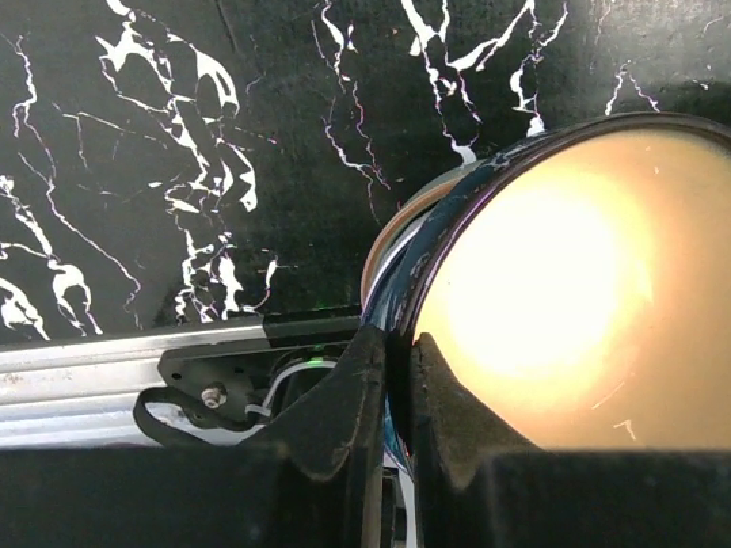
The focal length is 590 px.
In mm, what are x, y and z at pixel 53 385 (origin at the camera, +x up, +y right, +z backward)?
(-73, -202, -395)

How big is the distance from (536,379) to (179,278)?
216mm

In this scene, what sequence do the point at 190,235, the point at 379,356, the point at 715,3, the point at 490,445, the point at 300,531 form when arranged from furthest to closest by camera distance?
the point at 190,235 > the point at 715,3 > the point at 379,356 > the point at 490,445 > the point at 300,531

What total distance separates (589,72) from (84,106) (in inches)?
8.58

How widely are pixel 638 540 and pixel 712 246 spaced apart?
6.03 inches

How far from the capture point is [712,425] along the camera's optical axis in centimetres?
16.7

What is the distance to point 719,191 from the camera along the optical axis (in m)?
0.15

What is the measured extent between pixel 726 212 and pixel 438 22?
134mm

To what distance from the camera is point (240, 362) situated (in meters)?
0.37

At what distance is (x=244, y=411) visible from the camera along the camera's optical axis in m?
0.39

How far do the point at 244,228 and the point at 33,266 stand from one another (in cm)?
12.1

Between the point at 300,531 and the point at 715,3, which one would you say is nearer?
the point at 300,531

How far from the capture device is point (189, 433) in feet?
1.19

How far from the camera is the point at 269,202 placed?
29.0 centimetres

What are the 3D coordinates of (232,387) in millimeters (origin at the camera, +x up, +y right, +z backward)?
(-72, -84, -383)

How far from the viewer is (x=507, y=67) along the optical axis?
24.0cm

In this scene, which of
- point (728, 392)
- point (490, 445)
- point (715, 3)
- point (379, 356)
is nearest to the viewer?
point (490, 445)

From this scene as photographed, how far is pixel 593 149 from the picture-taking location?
0.462 feet

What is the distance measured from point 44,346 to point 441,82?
28.7 centimetres

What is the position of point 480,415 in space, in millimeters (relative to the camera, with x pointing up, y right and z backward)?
(-21, 17, -87)

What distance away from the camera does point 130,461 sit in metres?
0.03

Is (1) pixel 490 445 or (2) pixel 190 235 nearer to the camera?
(1) pixel 490 445

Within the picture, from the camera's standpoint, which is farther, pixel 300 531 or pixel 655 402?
pixel 655 402
